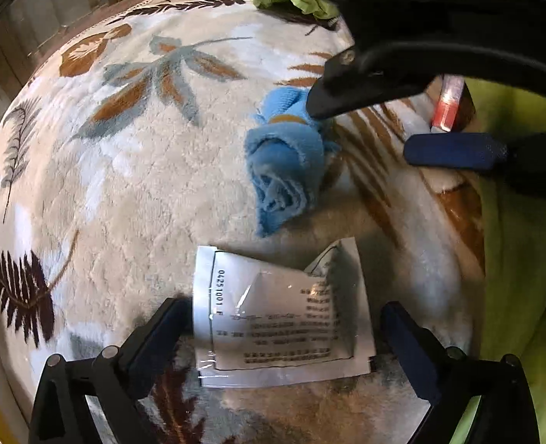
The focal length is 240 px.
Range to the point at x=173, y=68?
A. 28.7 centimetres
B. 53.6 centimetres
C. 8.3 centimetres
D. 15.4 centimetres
D

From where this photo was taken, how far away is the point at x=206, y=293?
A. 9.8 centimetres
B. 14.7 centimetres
A

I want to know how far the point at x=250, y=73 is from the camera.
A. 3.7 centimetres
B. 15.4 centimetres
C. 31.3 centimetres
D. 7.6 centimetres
B

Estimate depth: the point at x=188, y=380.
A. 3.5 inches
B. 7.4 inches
A

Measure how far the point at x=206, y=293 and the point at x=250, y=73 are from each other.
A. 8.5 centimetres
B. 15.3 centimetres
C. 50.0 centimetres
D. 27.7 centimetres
B

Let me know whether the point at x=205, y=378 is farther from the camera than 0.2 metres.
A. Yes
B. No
B

